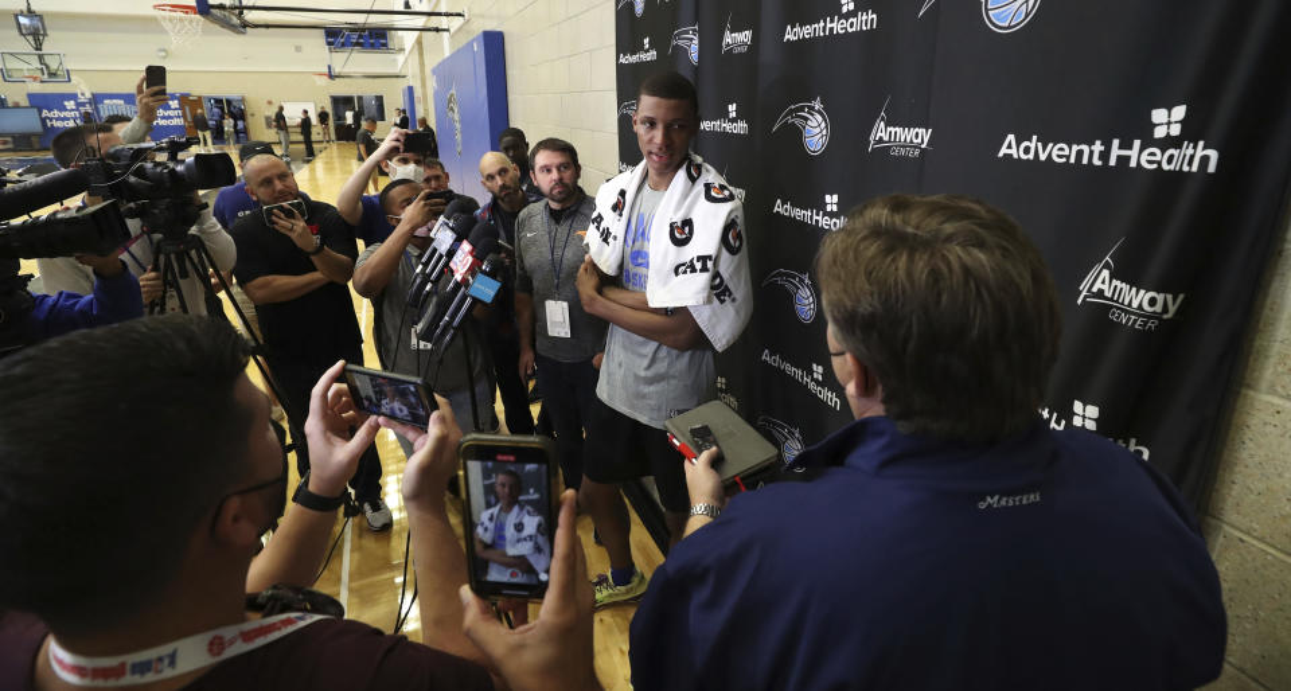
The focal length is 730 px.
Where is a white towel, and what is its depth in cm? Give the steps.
Position in the image: (683, 246)
Endpoints: (619, 174), (748, 321)
Span in the image = √((748 - 619)² + (321 - 174)²) = 196 px
Real span ≈ 50.7 cm
Depth = focal length × real span / span in the image = 730 × 50.7 / 196 = 188.8 cm
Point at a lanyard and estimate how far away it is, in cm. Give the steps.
Position in the image: (553, 242)
Endpoints: (557, 296), (569, 207)
Span in the image = √((569 - 557)² + (296 - 207)²) = 90 px
Real span ≈ 29.6 cm
Depth = focal length × real span / span in the image = 730 × 29.6 / 90 = 240.1 cm
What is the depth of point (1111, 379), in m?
1.29
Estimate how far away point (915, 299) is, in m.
0.86
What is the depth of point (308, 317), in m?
2.50
